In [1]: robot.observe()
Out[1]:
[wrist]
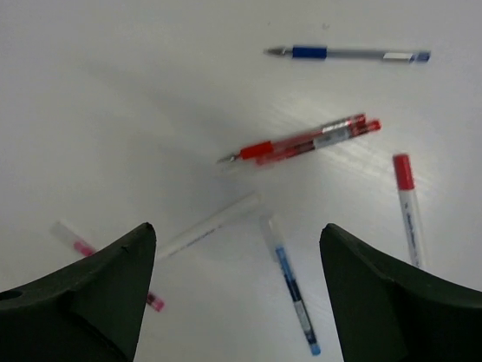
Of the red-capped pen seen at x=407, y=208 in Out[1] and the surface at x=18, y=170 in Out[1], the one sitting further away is the surface at x=18, y=170 in Out[1].
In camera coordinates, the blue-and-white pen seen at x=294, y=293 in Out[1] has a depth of 32.4 centimetres.
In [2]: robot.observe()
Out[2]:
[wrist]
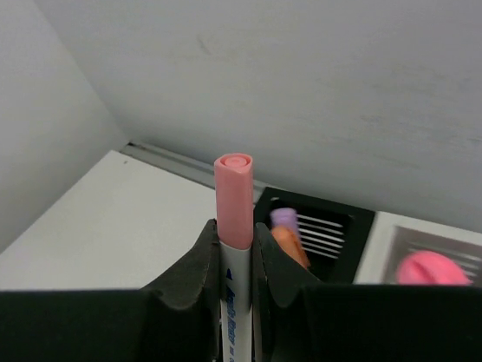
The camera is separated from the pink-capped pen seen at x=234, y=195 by 10.8 centimetres.
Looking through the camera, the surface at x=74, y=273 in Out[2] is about 50.8 centimetres away.
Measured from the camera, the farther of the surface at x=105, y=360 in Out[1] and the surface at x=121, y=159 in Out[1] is the surface at x=121, y=159 in Out[1].
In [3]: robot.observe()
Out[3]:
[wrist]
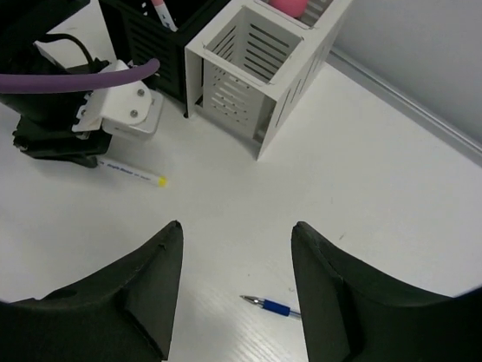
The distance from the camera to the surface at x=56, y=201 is 39.1 centimetres.
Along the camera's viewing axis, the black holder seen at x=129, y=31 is 37.5 centimetres out.
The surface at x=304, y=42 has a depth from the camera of 35.3 centimetres.
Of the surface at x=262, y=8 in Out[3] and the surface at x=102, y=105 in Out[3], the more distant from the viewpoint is the surface at x=262, y=8 in Out[3].
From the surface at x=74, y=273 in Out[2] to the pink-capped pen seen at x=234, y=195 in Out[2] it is 48.8 centimetres.
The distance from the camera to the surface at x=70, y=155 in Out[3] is 33.4 centimetres.
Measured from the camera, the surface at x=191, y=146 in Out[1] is 32.5 centimetres away.
